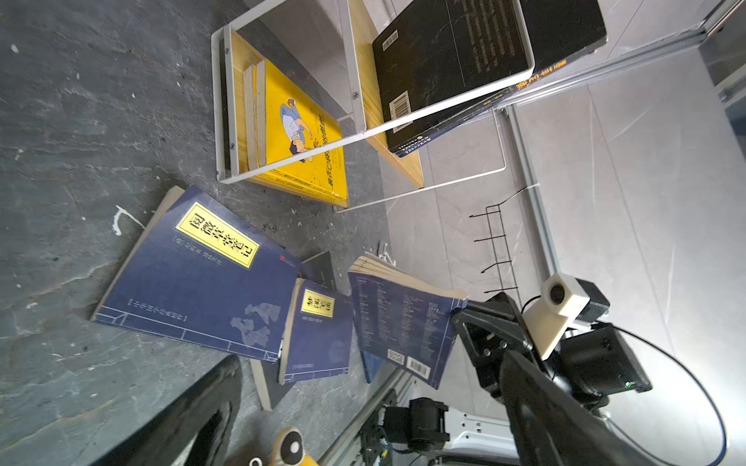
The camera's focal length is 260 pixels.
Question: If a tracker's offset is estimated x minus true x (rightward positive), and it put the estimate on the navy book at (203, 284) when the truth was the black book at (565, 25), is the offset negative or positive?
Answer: Negative

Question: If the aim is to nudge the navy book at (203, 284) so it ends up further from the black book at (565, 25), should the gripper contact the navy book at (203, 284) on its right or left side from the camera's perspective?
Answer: Right

